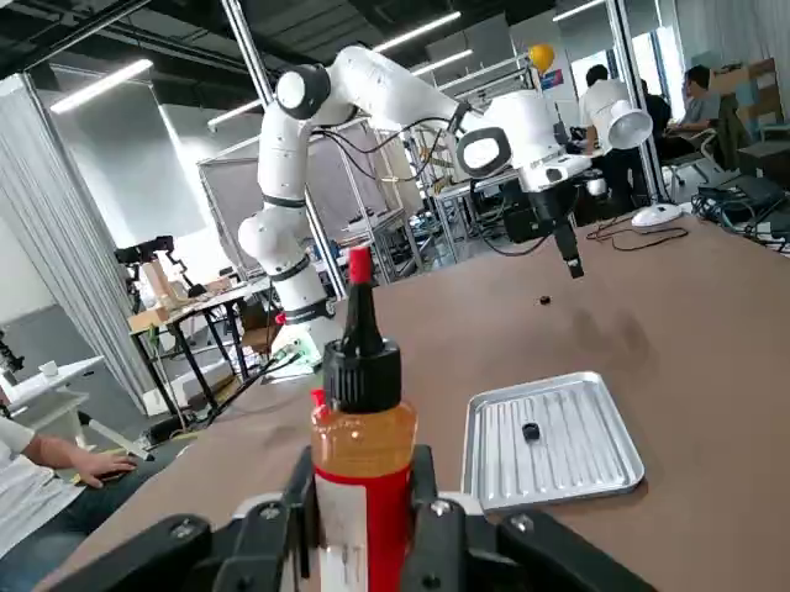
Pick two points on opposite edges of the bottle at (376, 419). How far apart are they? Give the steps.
True size ≈ 2.8 cm
Edge pixels: (312, 419), (416, 419)
Apparent size = 416 − 312 = 104 px
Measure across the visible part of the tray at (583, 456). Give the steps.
True size ≈ 19.9 cm
Edge pixels: (464, 451), (625, 429)
Apparent size = √((625 − 464)² + (451 − 429)²) = 162 px
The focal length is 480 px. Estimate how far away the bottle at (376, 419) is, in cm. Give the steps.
Distance = focal length × true size / apparent size = 480 × 2.8 / 104 = 12.9 cm
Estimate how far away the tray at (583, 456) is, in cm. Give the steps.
Distance = focal length × true size / apparent size = 480 × 19.9 / 162 = 59.0 cm
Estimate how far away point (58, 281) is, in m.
3.622
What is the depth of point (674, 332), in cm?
75.4
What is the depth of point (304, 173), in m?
1.093
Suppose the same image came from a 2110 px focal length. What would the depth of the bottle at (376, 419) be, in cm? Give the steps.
Distance = focal length × true size / apparent size = 2110 × 2.8 / 104 = 56.8 cm
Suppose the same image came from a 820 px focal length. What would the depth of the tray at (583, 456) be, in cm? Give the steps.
Distance = focal length × true size / apparent size = 820 × 19.9 / 162 = 100.7 cm
